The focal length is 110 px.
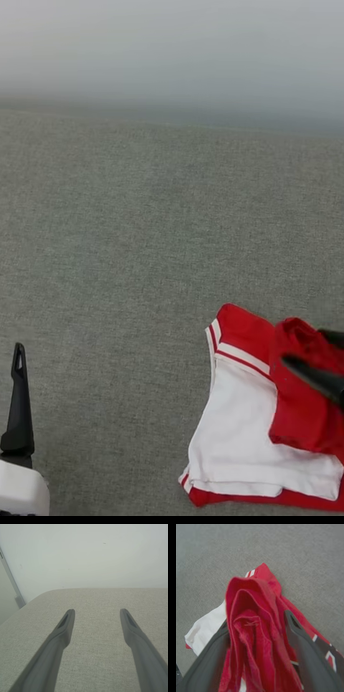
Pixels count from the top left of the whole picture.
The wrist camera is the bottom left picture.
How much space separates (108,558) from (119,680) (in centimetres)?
54.2

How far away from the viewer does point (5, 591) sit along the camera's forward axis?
794 mm

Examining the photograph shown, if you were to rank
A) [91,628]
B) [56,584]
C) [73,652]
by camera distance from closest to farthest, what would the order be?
[73,652] < [91,628] < [56,584]

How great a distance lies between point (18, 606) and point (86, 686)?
0.874 m

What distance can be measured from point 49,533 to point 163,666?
0.712m

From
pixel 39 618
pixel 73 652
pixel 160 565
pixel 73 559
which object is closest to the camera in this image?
pixel 73 652

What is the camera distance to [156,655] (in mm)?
57

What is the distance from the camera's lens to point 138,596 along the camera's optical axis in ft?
1.208

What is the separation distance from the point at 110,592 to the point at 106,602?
86 millimetres

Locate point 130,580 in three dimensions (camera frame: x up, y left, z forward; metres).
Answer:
(0.153, -0.252, 0.588)

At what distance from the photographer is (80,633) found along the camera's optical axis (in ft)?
0.876

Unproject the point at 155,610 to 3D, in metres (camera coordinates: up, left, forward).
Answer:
(-0.006, -0.195, 0.287)

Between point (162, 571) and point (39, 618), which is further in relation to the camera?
point (162, 571)

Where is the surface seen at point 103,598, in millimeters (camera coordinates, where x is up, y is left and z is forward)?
(33, -68, 390)

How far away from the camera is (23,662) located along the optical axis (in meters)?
0.238

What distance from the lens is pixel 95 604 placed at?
0.363 meters

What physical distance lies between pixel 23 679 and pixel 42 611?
34.6 cm

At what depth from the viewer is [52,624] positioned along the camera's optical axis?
1.028 feet

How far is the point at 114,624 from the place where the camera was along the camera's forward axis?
0.271 metres

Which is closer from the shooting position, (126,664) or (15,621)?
(126,664)

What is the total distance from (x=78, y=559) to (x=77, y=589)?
0.700 feet

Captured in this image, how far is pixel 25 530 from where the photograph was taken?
0.622 metres

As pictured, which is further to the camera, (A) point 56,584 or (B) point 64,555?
(A) point 56,584
